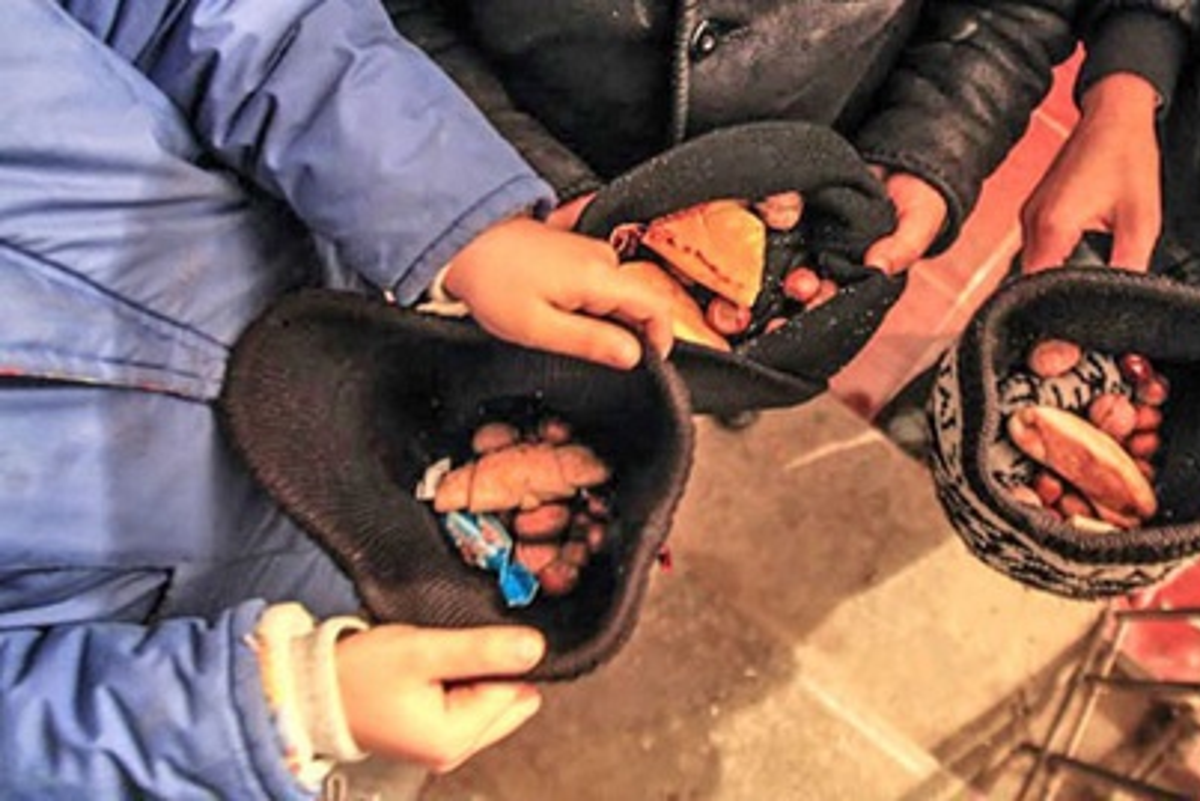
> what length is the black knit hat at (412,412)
My estimate is 0.220 m.
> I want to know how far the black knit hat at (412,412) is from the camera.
That's 1.014 m.
